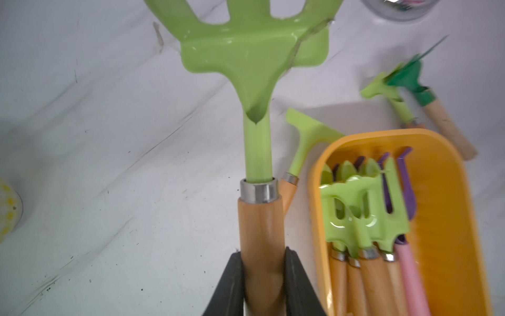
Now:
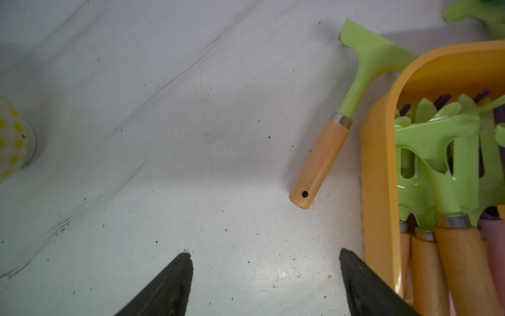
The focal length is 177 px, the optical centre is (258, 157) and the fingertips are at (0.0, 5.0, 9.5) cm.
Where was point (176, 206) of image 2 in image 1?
[160, 255]
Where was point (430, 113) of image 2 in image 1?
[351, 171]
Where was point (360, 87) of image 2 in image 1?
[302, 153]
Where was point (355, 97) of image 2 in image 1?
[299, 161]
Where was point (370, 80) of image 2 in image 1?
[309, 149]
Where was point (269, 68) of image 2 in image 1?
[236, 135]
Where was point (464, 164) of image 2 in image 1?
[376, 208]
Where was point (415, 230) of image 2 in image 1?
[348, 258]
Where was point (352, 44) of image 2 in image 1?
[294, 123]
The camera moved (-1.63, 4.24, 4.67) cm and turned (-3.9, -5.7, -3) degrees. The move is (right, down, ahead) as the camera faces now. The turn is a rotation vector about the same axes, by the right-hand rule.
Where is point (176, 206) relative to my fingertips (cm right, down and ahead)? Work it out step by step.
Match in image 1: (160, 255)
Lens distortion: small, but non-square pixels can throw off triangulation
Depth: about 18.9 cm
Right of the camera: about -8.8 cm
Down from the camera: about 4.9 cm
From the fingertips = (right, down, depth) - fingertips = (-8.8, 4.9, 18.9) - (0.0, 5.0, 9.5) = (-8.8, -0.1, 9.4) cm
Between the fingers? no
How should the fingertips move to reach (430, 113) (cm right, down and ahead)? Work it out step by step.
Match in image 1: (351, 171)
Lens distortion: small
Without the rotation = (351, 171) rotated by (3.9, 5.7, 3) degrees = (374, 165)
Shift in x = 374 - 430 = -56 px
Pixels from centre = 374 - 258 = 116 px
Depth = (focal length * move right - pixels from centre * move ahead) / shift = (177 * (-1.63) - 116 * 4.67) / (-56) = (-288.51 - 541.72) / (-56) = -830.23 / (-56) = 14.8 cm
Right of the camera: about 14.3 cm
Down from the camera: about -3.5 cm
From the fingertips = (right, down, depth) - fingertips = (14.3, -3.5, 14.8) - (0.0, 5.0, 9.5) = (14.3, -8.5, 5.3) cm
Between the fingers? no
